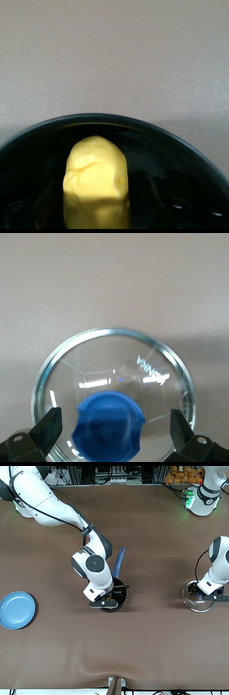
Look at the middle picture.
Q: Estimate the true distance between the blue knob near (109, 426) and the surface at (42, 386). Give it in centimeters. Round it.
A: 10
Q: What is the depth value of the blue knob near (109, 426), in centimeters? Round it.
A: 15
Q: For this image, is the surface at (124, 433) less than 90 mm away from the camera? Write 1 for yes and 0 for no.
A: 0
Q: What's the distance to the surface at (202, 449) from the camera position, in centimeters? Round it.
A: 10
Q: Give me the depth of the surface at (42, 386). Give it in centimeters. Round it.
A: 21
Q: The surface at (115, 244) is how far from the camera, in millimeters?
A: 197
